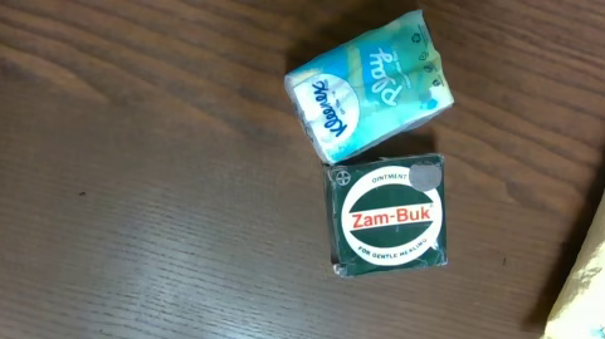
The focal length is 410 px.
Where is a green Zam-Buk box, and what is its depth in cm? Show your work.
Location: (385, 202)
Endpoints: (329, 222), (444, 209)
Size in pixels = √((444 - 329)² + (222 - 209)²) = 116 px
True size ≈ 6.3 cm
Depth = focal length × true size / size in pixels = 410 × 6.3 / 116 = 22.3 cm
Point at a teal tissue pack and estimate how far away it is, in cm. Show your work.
Location: (369, 89)
Endpoints: (303, 122), (439, 57)
Size in pixels = √((439 - 303)² + (122 - 57)²) = 151 px
True size ≈ 7.5 cm
Depth = focal length × true size / size in pixels = 410 × 7.5 / 151 = 20.4 cm
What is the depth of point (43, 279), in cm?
24.8
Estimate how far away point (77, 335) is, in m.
0.26
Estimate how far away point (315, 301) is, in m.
0.26
